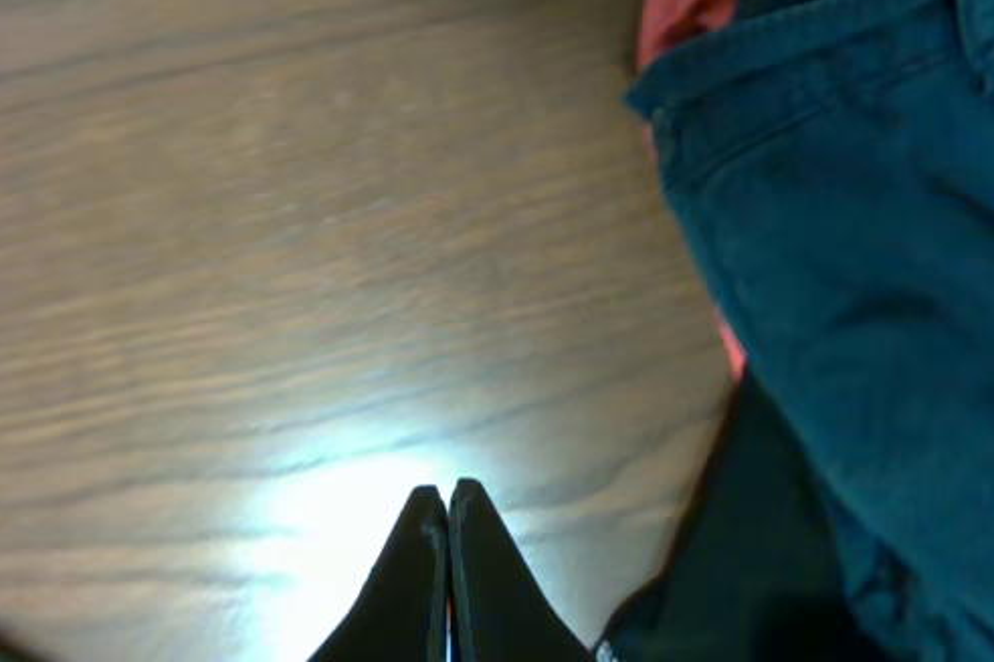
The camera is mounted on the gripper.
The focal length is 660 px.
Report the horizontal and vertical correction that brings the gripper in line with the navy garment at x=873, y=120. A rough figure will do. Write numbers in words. right by eleven centimetres / up by four centimetres
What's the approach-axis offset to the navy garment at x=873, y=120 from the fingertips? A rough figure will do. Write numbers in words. nine centimetres
